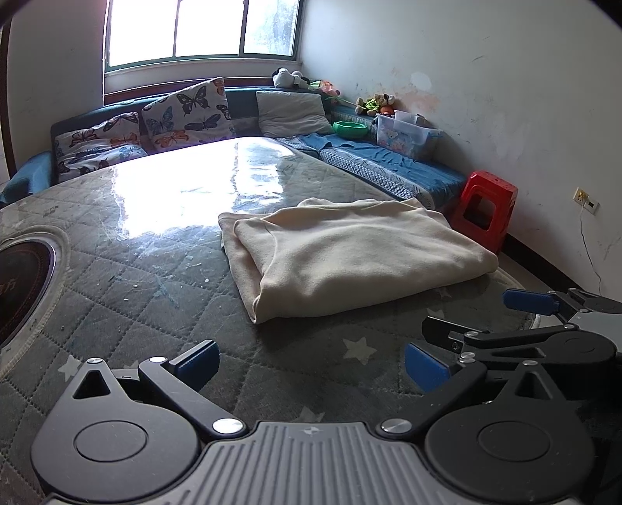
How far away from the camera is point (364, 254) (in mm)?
263

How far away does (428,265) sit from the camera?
0.859 ft

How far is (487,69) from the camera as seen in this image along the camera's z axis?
50.62 inches

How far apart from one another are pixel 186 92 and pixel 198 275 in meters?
1.89

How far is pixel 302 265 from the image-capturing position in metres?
0.23

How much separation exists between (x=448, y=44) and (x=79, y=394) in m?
2.39

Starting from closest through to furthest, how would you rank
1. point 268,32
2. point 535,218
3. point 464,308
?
point 464,308
point 535,218
point 268,32

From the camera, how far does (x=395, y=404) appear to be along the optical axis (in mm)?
174

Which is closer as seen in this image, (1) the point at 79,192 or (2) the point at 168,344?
(2) the point at 168,344

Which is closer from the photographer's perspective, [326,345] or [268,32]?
[326,345]

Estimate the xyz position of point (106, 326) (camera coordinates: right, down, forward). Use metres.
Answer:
(-0.169, 0.043, 0.191)

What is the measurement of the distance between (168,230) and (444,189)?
153.2 cm

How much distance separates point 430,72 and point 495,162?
0.83 metres

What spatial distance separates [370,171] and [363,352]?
1.50 meters

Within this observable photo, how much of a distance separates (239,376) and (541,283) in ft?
6.86

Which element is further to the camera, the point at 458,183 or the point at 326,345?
the point at 458,183

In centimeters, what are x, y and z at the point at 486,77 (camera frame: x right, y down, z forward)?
(115.7, -130.5, 132.3)

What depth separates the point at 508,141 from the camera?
4.627ft

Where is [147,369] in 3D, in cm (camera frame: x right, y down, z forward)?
(-5.6, 3.3, 8.3)

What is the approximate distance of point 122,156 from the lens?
1293mm

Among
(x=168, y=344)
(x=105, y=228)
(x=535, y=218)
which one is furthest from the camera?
(x=535, y=218)

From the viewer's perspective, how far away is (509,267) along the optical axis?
1.59 m

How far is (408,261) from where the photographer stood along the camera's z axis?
26.3cm
